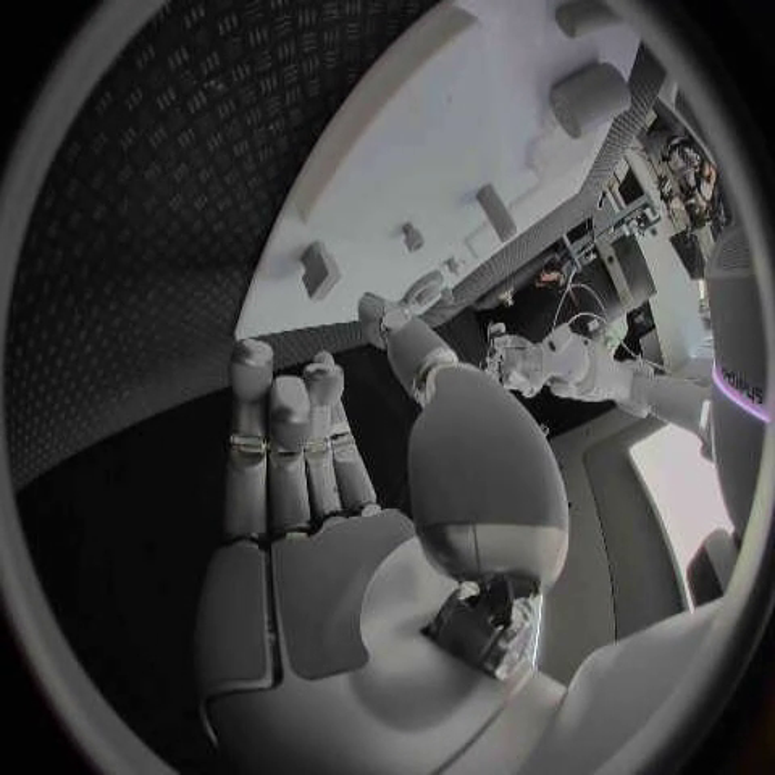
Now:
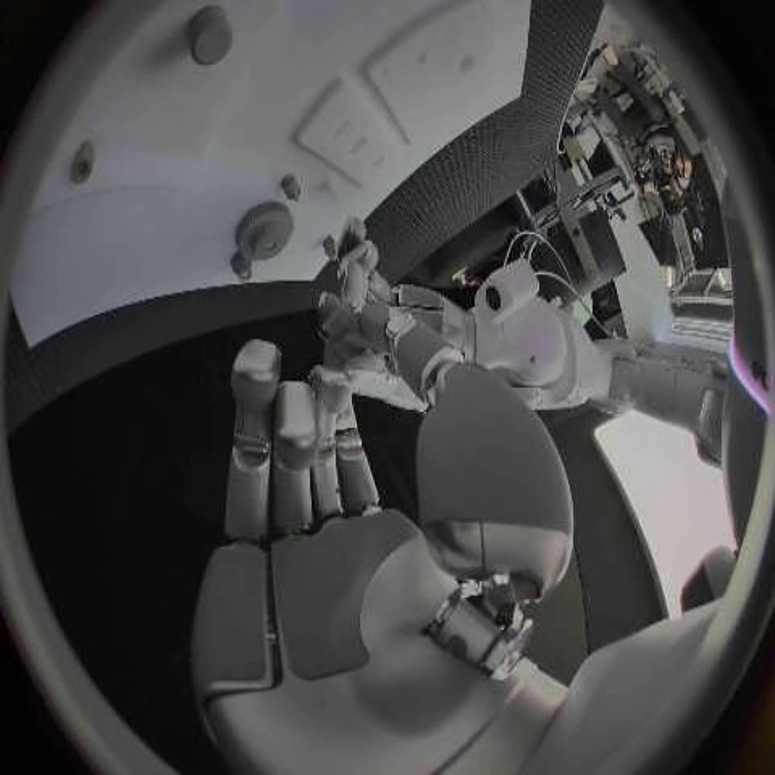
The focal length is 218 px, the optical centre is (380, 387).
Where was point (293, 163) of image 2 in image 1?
[456, 249]
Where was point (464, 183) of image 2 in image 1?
[529, 242]
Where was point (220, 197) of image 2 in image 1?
[417, 265]
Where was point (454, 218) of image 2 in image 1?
[515, 263]
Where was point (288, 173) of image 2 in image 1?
[451, 254]
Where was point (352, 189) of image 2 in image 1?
[471, 259]
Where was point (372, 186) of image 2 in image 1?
[481, 256]
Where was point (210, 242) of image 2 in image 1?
[394, 289]
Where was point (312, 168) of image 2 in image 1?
[462, 251]
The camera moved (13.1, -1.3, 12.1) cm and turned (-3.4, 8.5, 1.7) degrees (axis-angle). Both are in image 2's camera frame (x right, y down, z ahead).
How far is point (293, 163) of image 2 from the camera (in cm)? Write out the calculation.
Same point in image 1: (456, 249)
Lens distortion: too large to triangulate
Depth ≈ 13.7 cm
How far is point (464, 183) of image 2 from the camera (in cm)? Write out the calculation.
Same point in image 1: (529, 242)
Lens distortion: too large to triangulate
Depth ≈ 31.4 cm
